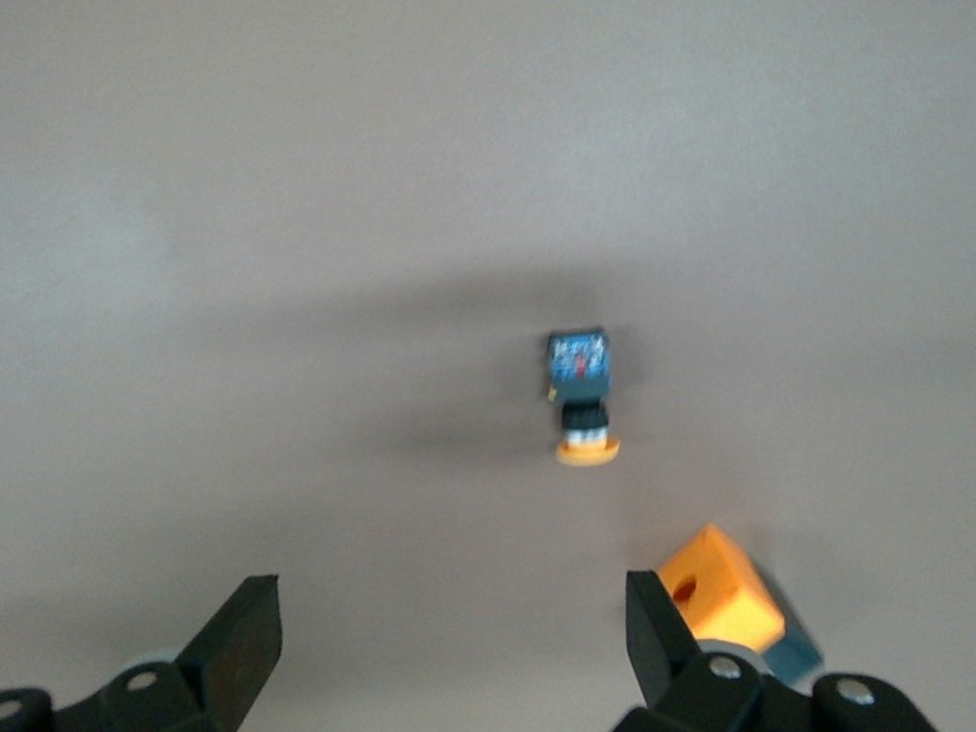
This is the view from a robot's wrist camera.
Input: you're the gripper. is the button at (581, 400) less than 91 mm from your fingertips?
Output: No
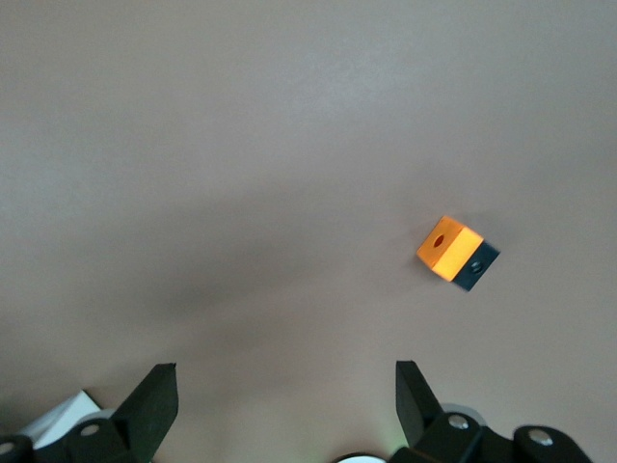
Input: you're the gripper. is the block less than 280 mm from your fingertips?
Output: No
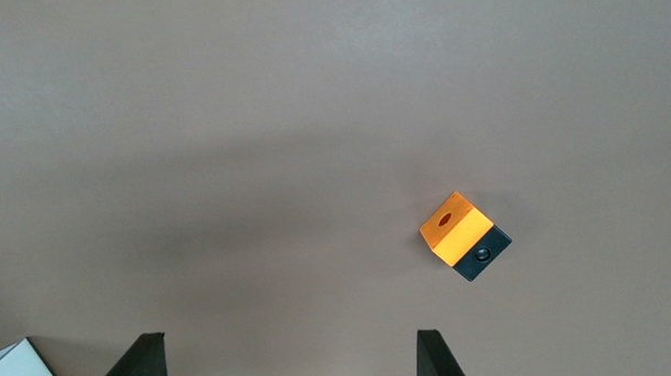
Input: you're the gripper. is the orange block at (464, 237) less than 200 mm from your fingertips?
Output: No
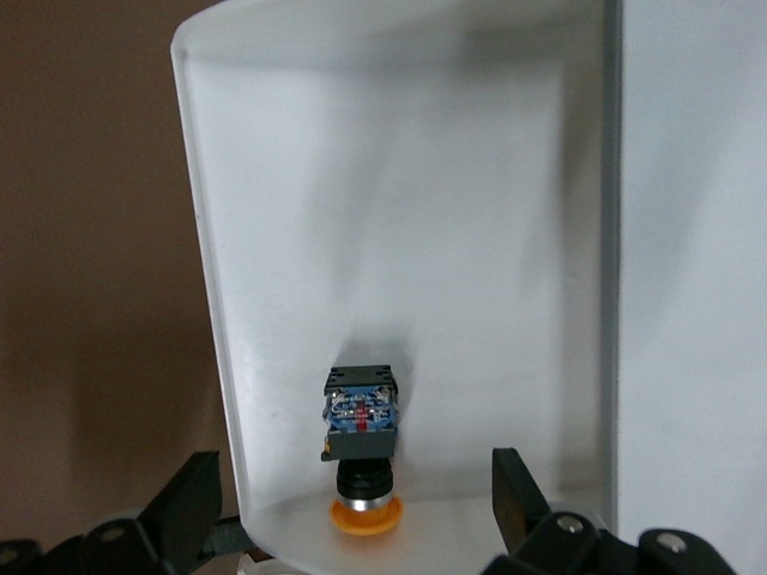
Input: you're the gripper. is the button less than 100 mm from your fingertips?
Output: Yes
